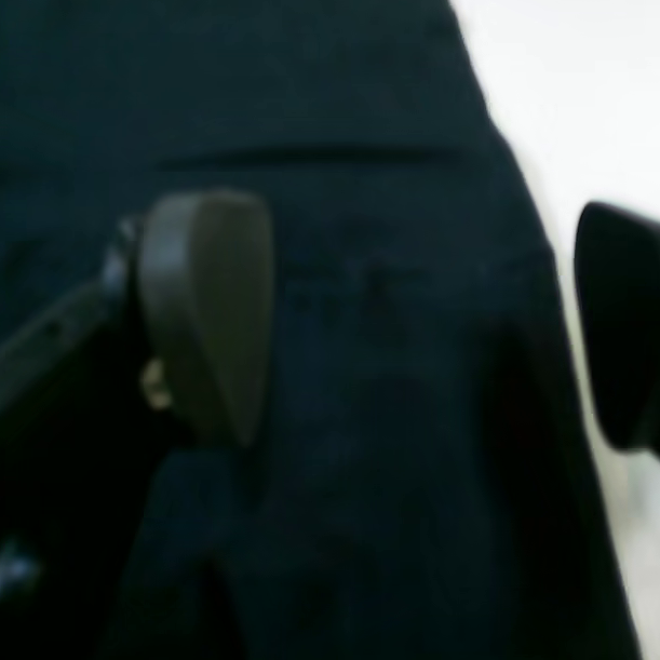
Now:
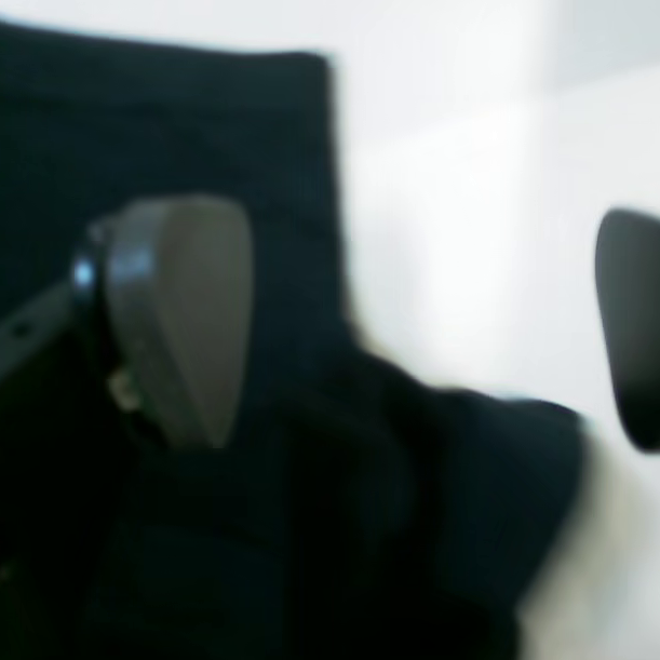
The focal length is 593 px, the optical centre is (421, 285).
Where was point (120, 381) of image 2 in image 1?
on the gripper
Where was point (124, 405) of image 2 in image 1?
on the gripper
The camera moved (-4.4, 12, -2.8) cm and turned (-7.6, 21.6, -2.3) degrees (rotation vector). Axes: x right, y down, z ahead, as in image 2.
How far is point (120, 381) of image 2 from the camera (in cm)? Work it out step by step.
In image 1: it moves with the camera, so can't triangulate
Depth by eye: about 7.3 cm
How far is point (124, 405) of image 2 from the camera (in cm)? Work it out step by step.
In image 1: it moves with the camera, so can't triangulate
Depth by eye: about 7.5 cm
